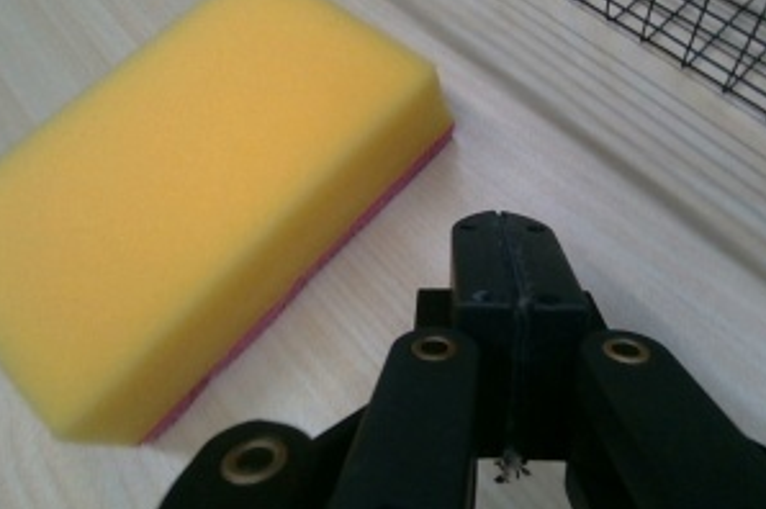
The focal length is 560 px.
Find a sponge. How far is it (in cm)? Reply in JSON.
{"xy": [137, 235], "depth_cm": 11.9}
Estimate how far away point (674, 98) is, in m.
0.151
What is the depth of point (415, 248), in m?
0.142
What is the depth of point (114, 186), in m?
0.125
